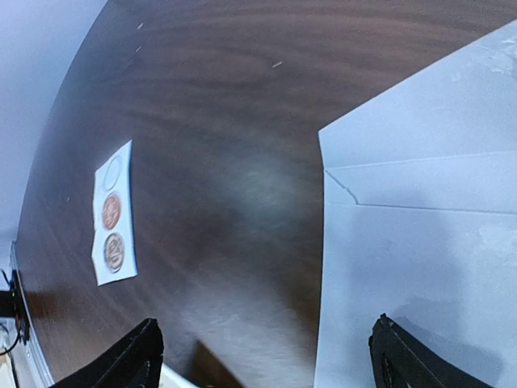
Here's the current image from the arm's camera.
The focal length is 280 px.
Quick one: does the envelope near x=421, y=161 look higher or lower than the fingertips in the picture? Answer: Higher
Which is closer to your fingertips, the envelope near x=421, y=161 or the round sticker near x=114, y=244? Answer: The envelope
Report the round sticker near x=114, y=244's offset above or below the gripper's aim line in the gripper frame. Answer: Down by 3.2 cm
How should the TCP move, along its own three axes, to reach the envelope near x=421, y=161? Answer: Right by 6.4 cm, up by 5.9 cm, forward by 3.4 cm
